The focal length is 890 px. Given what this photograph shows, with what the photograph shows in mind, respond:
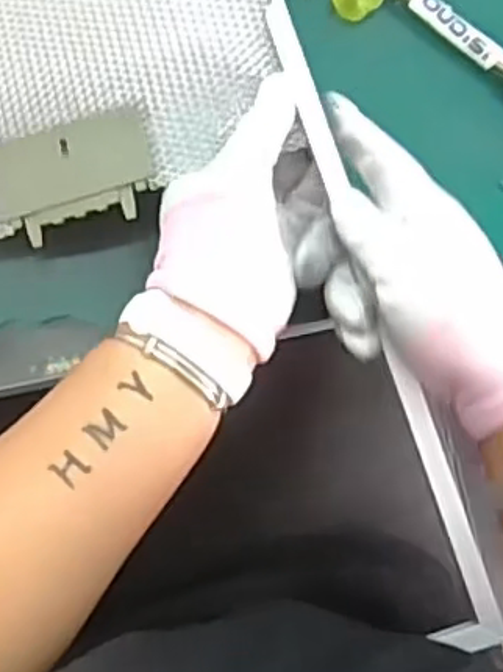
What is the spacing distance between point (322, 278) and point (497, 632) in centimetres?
18.9

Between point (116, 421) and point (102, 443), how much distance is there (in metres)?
0.011

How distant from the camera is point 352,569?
0.584 m

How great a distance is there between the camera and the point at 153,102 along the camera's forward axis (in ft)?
1.522

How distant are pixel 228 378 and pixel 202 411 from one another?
0.065 feet

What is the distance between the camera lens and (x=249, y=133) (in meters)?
0.439

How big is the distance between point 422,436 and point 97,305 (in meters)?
0.184

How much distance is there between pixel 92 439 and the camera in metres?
0.380

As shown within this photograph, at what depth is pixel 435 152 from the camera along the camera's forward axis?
0.549 metres

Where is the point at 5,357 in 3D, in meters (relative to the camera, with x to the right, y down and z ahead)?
(-0.133, 0.011, 0.470)

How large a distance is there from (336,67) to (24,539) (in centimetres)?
34.1

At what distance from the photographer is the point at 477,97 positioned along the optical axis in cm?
53.8

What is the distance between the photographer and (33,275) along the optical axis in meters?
0.489

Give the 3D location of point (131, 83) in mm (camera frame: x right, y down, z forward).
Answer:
(-63, -132, 467)

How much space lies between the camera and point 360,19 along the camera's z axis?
0.546 meters

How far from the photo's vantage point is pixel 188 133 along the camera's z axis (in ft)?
1.504

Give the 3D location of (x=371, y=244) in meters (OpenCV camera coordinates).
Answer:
(0.055, -0.042, 0.426)

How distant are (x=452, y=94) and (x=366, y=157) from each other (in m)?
0.129
